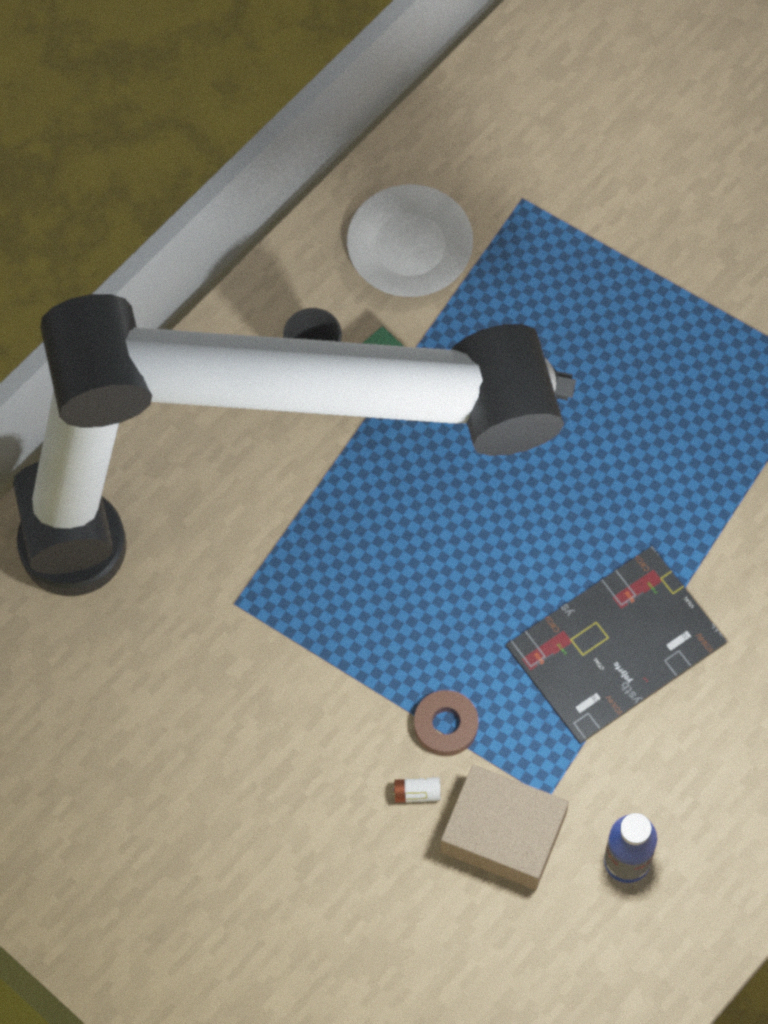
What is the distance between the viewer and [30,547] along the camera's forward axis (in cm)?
297.5

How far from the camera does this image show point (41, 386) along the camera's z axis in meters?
3.065

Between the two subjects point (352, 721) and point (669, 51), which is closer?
point (352, 721)

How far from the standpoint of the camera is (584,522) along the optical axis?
10.185ft

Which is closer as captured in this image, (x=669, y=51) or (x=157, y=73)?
(x=669, y=51)

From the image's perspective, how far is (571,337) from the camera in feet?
10.468

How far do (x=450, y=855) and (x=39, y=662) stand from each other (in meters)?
0.513

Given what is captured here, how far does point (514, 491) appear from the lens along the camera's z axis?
312.0 cm

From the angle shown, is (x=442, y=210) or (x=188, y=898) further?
(x=442, y=210)

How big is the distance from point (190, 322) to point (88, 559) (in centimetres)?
35.3

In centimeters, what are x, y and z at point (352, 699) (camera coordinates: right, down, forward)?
(-3.5, 21.0, 303.3)

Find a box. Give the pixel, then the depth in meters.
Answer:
[504,826], 2.920 meters

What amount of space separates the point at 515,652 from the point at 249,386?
54.7 cm

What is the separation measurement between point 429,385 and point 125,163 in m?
1.670

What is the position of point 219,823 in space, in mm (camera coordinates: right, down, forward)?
(-181, 343, 2983)

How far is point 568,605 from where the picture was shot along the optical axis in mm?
3057

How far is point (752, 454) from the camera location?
3.132 m

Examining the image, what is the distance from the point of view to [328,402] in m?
2.673
